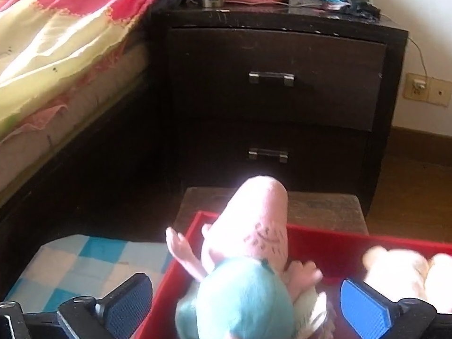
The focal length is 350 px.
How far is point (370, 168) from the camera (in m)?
0.778
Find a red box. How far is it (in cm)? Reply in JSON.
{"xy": [337, 253], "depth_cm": 34.7}
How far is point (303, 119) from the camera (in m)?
0.733
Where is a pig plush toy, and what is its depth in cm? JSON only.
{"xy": [253, 309], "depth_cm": 22.3}
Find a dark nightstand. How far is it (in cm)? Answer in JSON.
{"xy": [287, 94], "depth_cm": 70.6}
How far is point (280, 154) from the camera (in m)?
0.800
